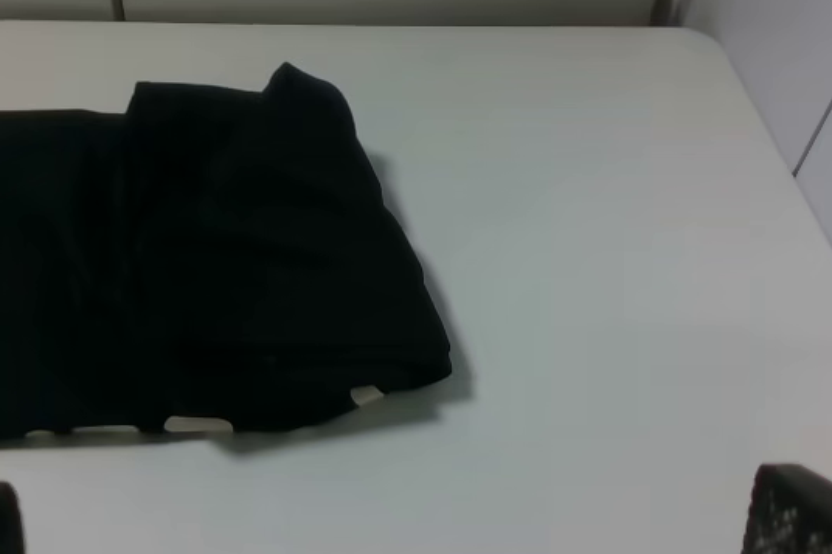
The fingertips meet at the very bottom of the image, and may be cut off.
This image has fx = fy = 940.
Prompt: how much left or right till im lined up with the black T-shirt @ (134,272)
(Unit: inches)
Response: Left: 4.1 inches.

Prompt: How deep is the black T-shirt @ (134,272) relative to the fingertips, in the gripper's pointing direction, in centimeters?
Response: 35.0 centimeters.

